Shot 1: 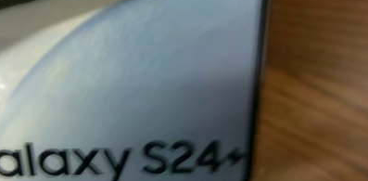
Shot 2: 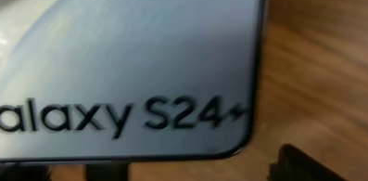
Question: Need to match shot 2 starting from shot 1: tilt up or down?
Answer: Down.

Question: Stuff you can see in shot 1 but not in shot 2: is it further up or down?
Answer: Up.

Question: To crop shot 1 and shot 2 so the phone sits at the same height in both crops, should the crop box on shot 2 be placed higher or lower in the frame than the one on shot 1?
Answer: Higher.

